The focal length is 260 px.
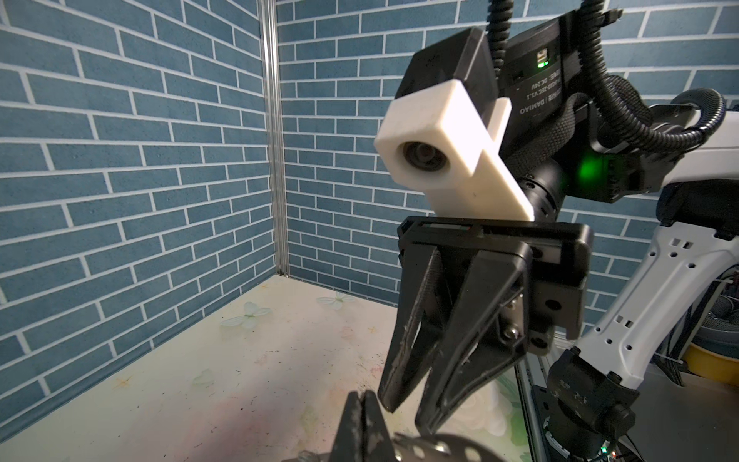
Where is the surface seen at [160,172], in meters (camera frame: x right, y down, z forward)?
(-0.399, -0.152, 0.520)

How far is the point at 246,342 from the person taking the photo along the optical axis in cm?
57.9

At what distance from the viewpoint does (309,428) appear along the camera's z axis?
412 mm

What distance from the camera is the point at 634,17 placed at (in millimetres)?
446

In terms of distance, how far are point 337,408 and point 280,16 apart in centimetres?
87.7

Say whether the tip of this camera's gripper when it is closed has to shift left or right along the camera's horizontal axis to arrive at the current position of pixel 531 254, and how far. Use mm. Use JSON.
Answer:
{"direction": "right", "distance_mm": 79}

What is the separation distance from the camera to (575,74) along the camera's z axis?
0.142m

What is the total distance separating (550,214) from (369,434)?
163 millimetres

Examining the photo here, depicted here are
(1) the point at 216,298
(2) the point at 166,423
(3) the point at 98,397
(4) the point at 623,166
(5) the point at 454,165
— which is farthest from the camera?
(1) the point at 216,298

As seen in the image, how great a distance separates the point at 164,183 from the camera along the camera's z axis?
0.529 m

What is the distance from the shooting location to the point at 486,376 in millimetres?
128

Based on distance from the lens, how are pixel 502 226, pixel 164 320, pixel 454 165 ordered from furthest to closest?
pixel 164 320 > pixel 502 226 > pixel 454 165

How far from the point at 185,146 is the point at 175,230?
171 millimetres

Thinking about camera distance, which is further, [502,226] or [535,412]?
[535,412]

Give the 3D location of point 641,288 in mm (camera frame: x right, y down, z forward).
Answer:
(355, 41, 324)

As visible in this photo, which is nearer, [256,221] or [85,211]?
[85,211]

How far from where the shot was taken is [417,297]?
0.126 m

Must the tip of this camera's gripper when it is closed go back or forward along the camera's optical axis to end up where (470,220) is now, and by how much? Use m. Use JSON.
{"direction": "forward", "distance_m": 0.046}

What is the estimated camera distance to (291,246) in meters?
0.912

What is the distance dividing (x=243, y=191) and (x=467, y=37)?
0.736 m

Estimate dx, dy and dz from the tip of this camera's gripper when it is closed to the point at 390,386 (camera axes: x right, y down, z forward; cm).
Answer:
(1.4, 0.3, 1.8)

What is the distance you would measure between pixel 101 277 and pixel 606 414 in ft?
2.644

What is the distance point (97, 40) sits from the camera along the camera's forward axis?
0.404 meters

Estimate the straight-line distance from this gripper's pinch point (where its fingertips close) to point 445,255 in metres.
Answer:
0.079

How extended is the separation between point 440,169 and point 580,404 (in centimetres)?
43.0

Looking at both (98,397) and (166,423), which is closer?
(166,423)

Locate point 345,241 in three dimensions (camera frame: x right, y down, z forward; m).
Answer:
(-0.044, -0.030, 0.816)
